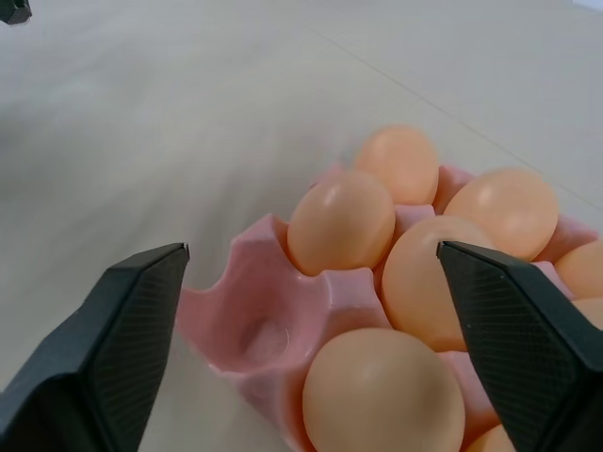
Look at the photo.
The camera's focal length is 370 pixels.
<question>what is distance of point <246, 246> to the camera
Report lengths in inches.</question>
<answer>5.4in</answer>
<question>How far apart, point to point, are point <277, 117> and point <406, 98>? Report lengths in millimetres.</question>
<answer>102mm</answer>
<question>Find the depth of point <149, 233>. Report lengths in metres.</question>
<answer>0.190m</answer>
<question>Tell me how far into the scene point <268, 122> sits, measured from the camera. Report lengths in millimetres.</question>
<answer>251mm</answer>
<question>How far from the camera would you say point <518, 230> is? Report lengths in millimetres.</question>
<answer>135mm</answer>
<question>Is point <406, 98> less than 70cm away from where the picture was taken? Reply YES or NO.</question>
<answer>YES</answer>
